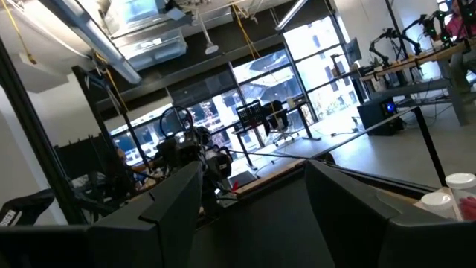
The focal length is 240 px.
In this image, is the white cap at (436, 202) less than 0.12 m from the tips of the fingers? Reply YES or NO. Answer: NO.
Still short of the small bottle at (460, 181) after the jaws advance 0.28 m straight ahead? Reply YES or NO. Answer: NO.
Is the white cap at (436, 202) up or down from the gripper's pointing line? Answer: Go down.
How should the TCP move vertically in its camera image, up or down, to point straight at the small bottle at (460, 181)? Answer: Direction: down.
